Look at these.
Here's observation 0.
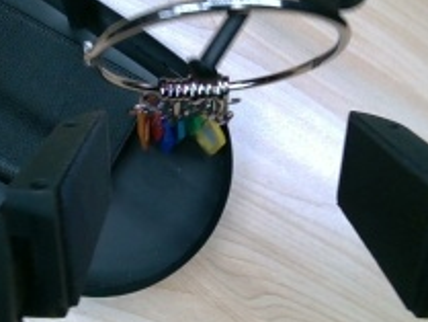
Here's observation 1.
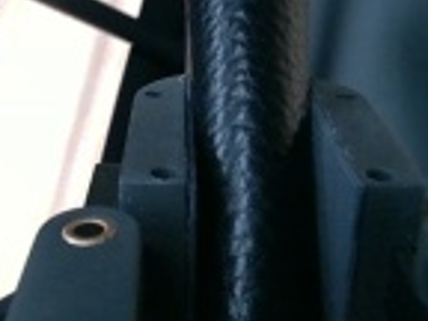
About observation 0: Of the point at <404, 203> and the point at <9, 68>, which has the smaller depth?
The point at <404, 203>.
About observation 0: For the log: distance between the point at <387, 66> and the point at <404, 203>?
265 mm.
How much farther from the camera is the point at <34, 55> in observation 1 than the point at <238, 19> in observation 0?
299 mm.
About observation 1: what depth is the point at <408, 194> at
78 mm.
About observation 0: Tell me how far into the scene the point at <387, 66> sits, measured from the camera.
322 mm.
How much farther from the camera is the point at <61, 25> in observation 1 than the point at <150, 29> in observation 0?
100 mm.
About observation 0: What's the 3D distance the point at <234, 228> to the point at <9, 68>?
179 mm.
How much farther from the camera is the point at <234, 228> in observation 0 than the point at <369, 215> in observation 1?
212 mm.
